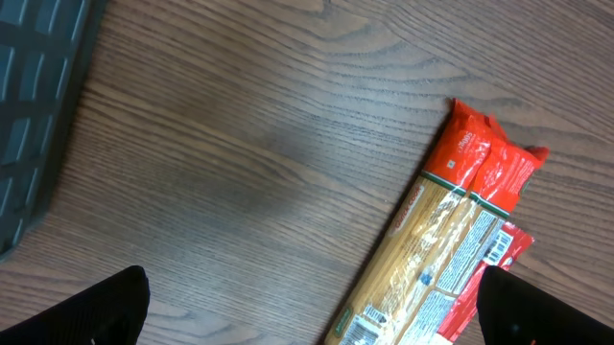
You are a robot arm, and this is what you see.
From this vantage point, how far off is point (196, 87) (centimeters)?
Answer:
24.3
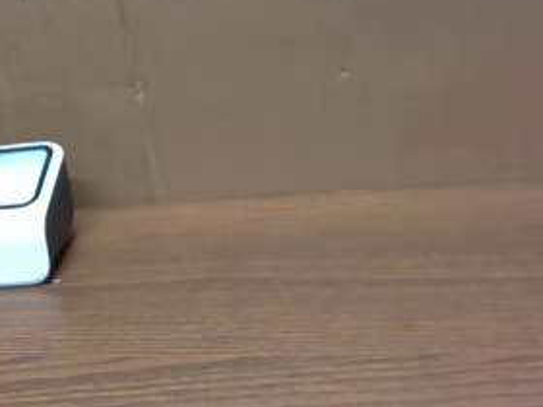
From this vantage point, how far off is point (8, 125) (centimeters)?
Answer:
61.6
